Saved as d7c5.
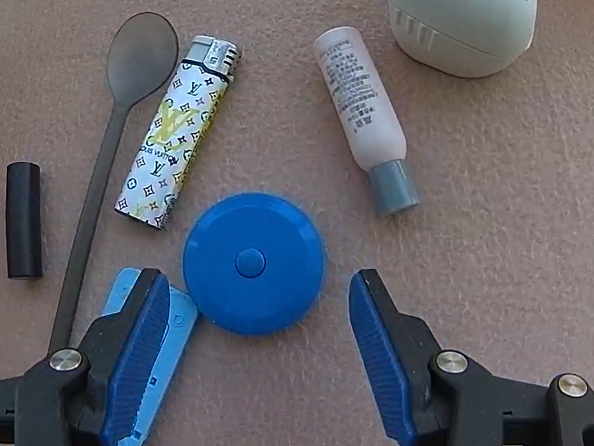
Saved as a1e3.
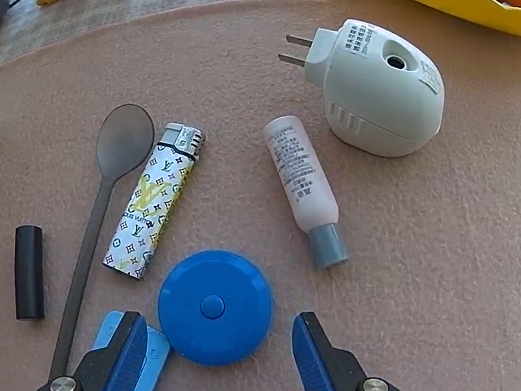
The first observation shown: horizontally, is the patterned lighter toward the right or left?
left
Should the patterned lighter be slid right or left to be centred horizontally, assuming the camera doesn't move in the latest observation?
right
